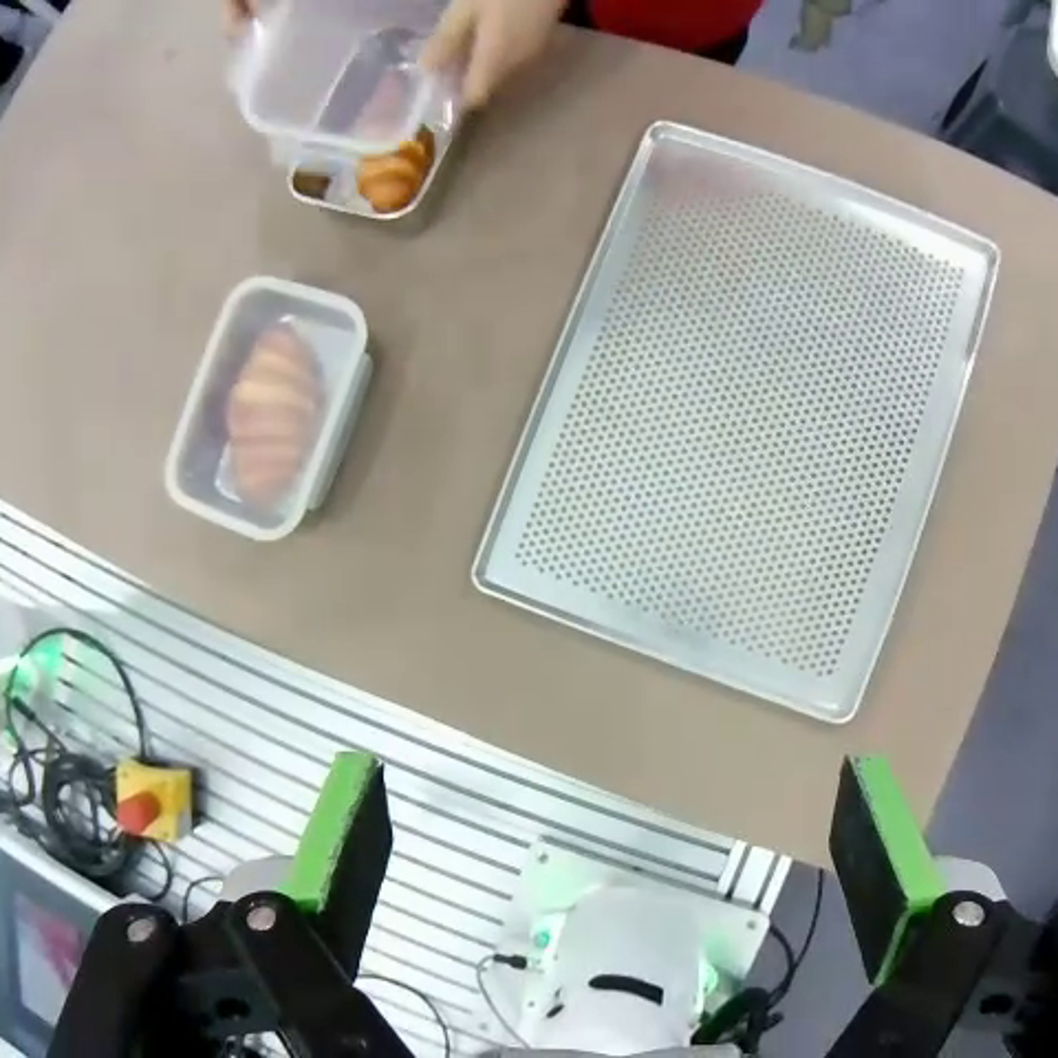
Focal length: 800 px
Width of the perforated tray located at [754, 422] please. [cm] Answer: 31.1 centimeters
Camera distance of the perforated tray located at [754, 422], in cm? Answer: 59.2 centimeters
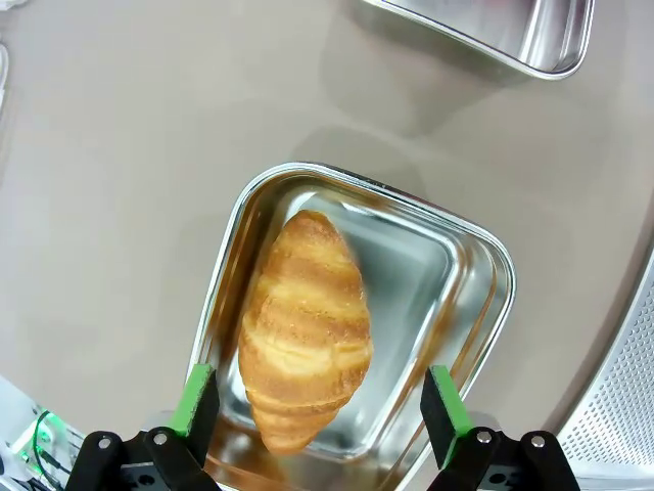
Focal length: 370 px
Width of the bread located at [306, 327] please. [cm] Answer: 6.7 centimeters
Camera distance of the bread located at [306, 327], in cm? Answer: 16.9 centimeters
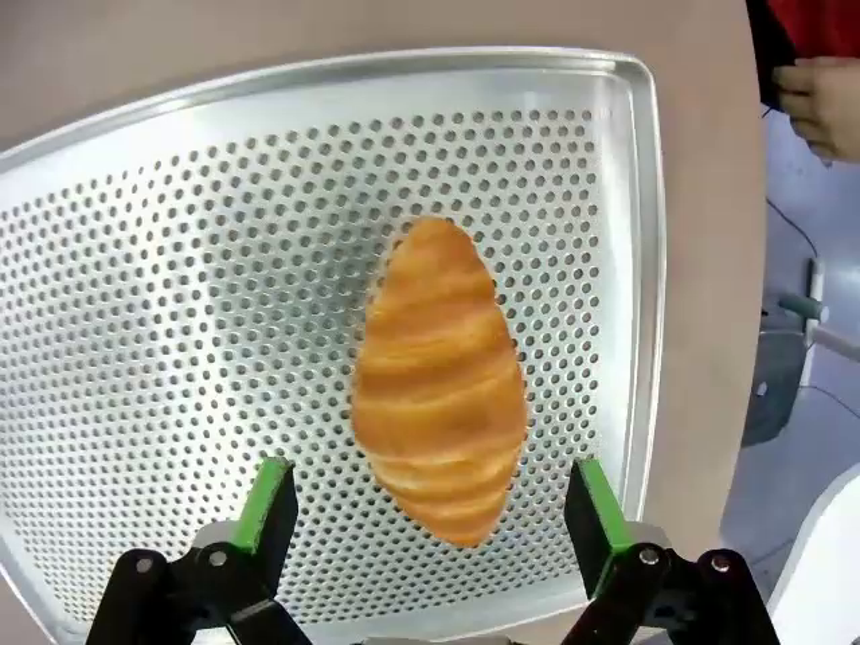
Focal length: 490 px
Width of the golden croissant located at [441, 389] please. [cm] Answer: 6.4 centimeters
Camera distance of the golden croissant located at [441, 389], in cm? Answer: 16.7 centimeters
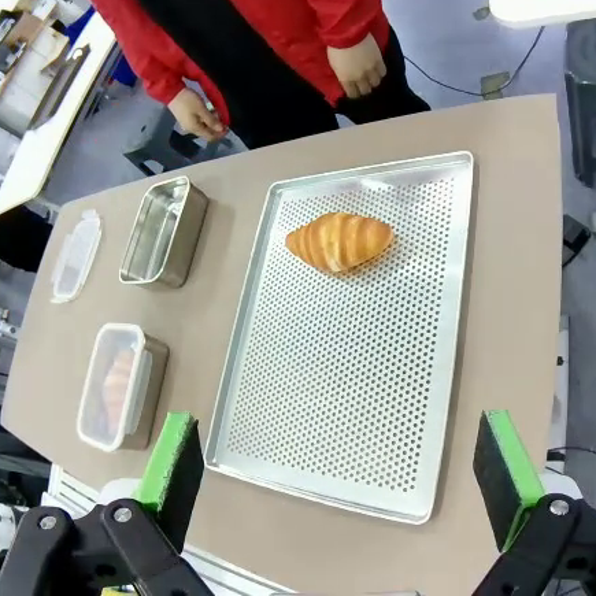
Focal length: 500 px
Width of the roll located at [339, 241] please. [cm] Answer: 7.2 centimeters
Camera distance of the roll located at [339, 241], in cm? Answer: 56.2 centimeters
